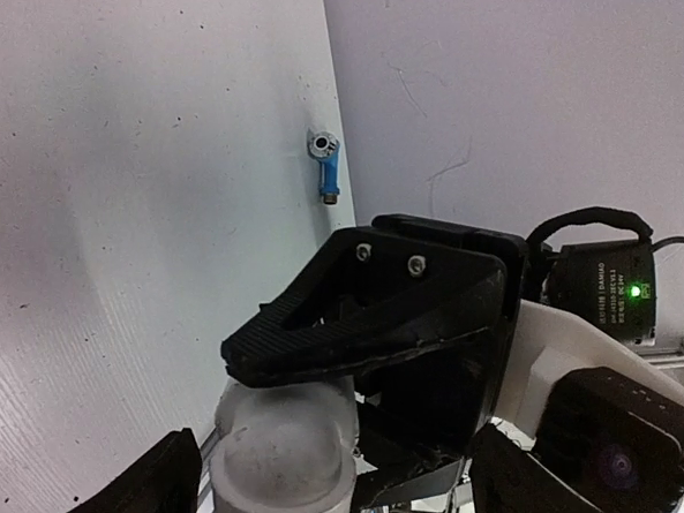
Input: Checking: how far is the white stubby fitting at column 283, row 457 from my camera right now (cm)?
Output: 7.3 centimeters
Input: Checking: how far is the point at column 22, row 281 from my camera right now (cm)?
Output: 16.3 centimeters
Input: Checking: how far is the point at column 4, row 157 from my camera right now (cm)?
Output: 14.9 centimeters
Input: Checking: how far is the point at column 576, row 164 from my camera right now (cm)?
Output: 60.5 centimeters
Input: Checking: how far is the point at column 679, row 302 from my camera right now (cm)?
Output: 61.6 centimeters
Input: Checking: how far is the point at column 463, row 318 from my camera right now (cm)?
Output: 10.6 centimeters
